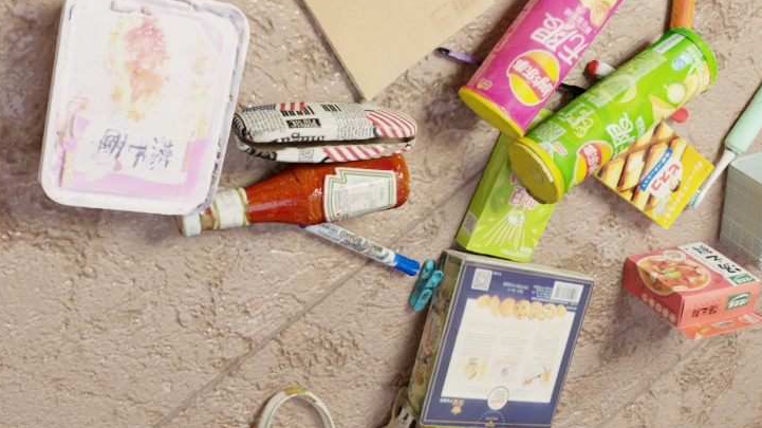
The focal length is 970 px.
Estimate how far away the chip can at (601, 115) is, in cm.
93.1
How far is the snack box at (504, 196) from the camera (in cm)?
97.9
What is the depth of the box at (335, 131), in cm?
83.6
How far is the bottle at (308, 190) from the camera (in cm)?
85.1
